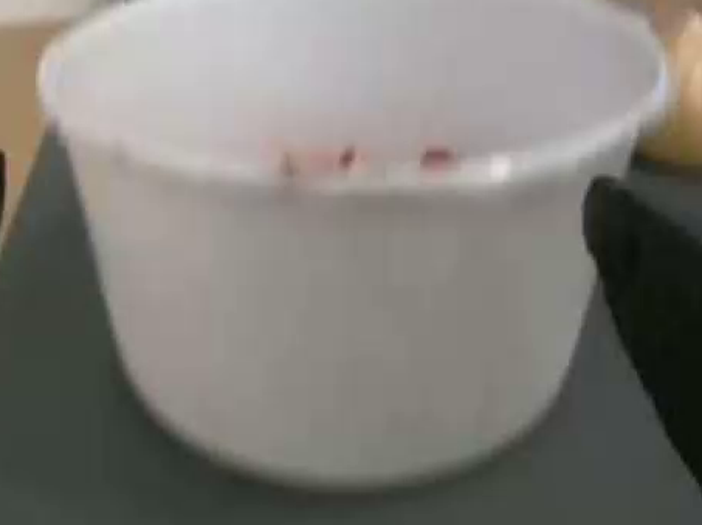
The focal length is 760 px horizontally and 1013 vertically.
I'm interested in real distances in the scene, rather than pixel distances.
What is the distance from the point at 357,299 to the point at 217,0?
202mm

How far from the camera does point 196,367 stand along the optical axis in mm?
241

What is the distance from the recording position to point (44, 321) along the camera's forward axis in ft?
1.067

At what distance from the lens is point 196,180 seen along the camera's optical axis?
201 millimetres

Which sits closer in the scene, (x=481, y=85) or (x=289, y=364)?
(x=289, y=364)

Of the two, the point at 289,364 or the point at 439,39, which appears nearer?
the point at 289,364

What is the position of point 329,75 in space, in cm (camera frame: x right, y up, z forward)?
(-1.2, 7.4, 39.4)

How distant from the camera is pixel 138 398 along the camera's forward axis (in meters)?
0.289

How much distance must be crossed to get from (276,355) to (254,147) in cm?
17.7

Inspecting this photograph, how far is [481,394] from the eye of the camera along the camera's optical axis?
0.831ft

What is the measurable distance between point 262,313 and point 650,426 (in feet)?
0.494

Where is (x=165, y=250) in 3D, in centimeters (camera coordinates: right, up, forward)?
(-5.6, 0.3, 22.3)

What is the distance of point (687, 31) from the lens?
1.461ft

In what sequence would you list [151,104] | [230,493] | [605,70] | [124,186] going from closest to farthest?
[124,186] < [230,493] < [605,70] < [151,104]

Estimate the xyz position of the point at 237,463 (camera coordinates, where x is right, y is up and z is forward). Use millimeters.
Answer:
(-39, -51, 259)

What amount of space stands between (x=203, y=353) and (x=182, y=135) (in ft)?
0.503

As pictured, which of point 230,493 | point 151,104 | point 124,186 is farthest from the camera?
point 151,104

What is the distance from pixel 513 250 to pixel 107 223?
4.92 inches

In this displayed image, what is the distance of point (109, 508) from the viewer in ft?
0.812

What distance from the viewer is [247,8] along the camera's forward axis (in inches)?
15.11

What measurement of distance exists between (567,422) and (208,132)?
19.7cm

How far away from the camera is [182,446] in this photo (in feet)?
0.886

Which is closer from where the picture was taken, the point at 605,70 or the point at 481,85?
the point at 605,70
